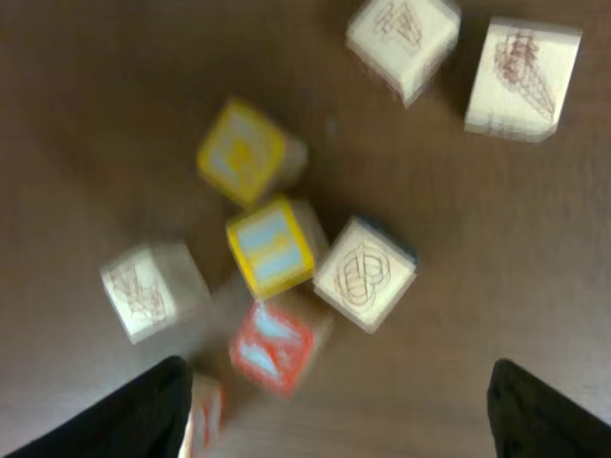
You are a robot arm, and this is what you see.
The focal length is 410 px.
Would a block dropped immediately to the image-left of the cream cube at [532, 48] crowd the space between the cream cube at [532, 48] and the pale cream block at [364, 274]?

yes

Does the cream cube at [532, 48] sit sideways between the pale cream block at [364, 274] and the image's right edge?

yes

